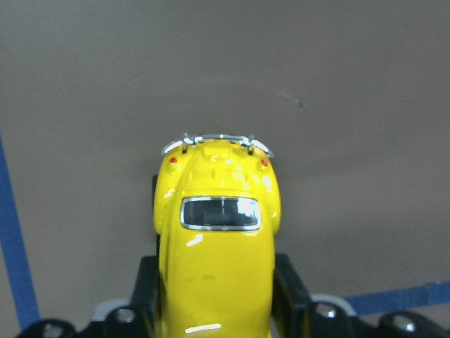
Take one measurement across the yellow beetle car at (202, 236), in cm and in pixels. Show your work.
Actual span ≈ 3.9 cm
Edges: (159, 236), (272, 236)
Apparent span = 272 − 159 = 113 px
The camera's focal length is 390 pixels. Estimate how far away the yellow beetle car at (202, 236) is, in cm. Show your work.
Distance = focal length × actual span / apparent span = 390 × 3.9 / 113 = 13.5 cm
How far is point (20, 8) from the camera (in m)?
0.155
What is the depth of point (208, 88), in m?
0.159
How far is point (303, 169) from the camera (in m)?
0.163
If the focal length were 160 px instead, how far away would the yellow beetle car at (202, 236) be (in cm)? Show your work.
Distance = focal length × actual span / apparent span = 160 × 3.9 / 113 = 5.5 cm
